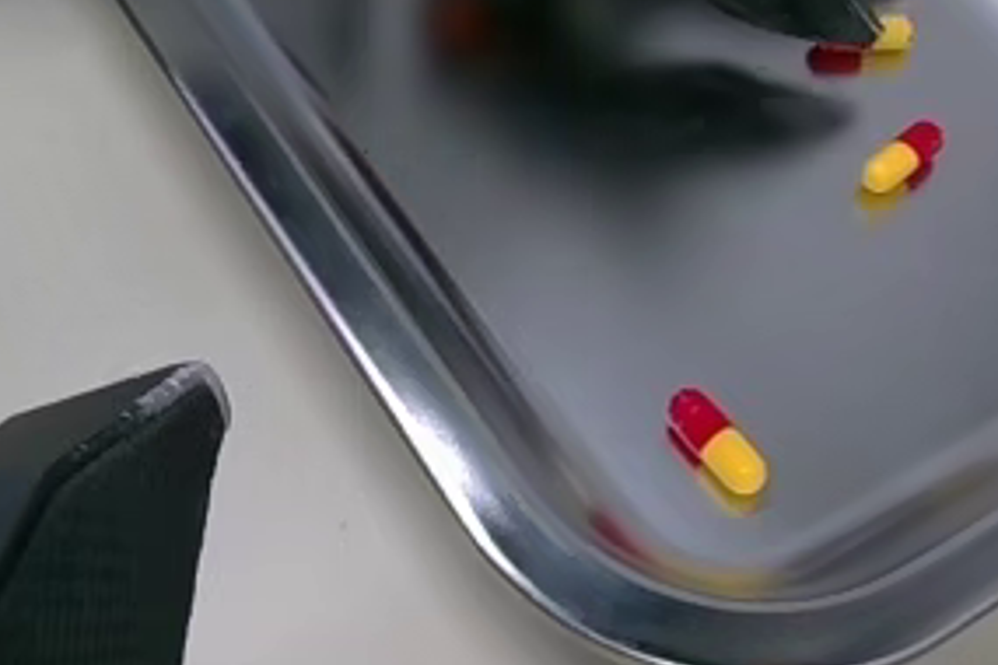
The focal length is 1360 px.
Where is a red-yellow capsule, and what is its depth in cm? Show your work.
Position in the image: (702, 425)
Opposite edges: (672, 399), (761, 488)
Size in pixels = sqrt((761 - 672)^2 + (488 - 399)^2) = 126 px
Physical size ≈ 2.2 cm
Distance from the camera = focal length * physical size / size in pixels = 1360 * 2.2 / 126 = 23.7 cm
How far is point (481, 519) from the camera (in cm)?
19.4
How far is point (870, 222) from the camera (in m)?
0.263
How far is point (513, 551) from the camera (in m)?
0.191
